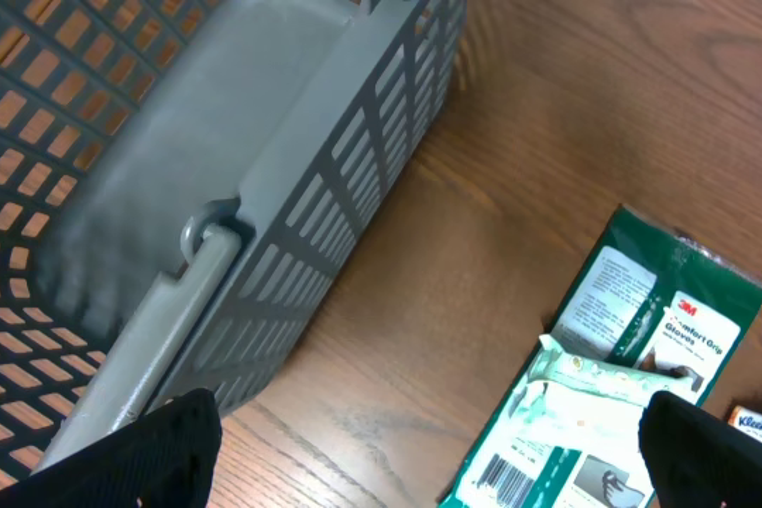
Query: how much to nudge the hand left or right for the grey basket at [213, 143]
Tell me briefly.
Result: Just about 7.5 inches left.
